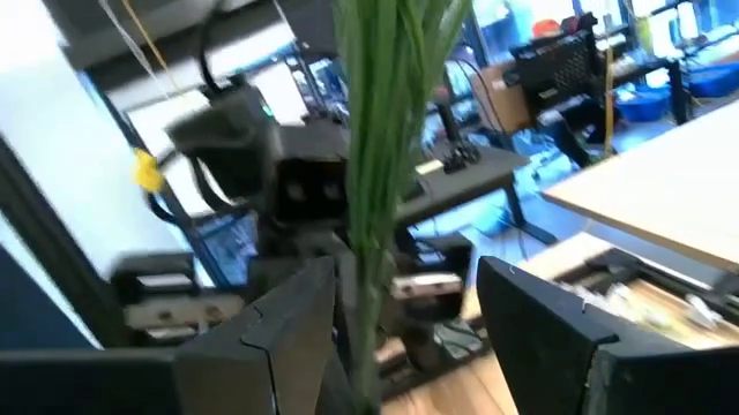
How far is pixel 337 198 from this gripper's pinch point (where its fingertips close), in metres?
0.099

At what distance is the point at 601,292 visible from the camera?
589mm

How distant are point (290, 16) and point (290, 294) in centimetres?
346.7

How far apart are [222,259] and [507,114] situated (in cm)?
231.4

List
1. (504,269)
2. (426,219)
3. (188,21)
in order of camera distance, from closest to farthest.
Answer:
(504,269), (426,219), (188,21)

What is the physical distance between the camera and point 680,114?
2650 millimetres

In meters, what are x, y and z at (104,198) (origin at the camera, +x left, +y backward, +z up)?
(1.852, -2.525, 0.067)

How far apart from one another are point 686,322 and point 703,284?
0.065 meters

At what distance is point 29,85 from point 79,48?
557mm

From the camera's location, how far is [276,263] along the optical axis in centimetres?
17.4

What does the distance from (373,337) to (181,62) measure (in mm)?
3357

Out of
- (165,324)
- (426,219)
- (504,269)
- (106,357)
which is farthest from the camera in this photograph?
(426,219)

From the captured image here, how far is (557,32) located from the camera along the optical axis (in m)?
2.035

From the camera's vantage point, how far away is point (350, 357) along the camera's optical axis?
139 mm

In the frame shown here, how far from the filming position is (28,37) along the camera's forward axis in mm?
2419

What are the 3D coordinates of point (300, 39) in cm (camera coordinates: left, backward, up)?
(63.6, -311.5, 141.1)

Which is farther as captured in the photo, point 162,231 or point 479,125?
point 162,231

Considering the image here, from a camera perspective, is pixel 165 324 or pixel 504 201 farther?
pixel 504 201

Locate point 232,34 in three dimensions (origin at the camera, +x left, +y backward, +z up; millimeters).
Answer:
(1157, -2988, 1403)

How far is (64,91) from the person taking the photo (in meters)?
2.507

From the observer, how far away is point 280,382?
0.204 feet

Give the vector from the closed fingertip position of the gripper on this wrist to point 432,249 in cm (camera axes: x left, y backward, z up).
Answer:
(-2.2, -11.3, -0.6)

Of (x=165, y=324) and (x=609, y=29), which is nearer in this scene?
(x=165, y=324)

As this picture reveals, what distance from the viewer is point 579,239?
76.3cm

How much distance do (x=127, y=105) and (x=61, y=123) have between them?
1.690ft

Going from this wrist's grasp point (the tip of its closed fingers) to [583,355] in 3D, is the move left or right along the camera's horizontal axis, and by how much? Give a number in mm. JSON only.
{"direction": "right", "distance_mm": 24}

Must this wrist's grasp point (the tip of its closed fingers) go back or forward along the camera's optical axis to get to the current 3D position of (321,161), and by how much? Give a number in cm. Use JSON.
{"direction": "forward", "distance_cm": 7.5}
